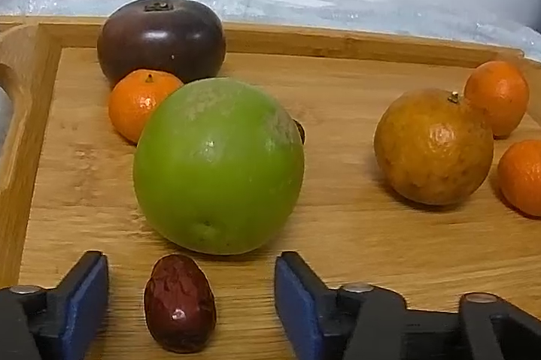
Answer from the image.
### If the date must leave the photo by the nearest side, which way does it travel, right or left?
1: left
2: right
1

### Would turning the camera left swing it toward or away from the date?
1: away from
2: toward
2

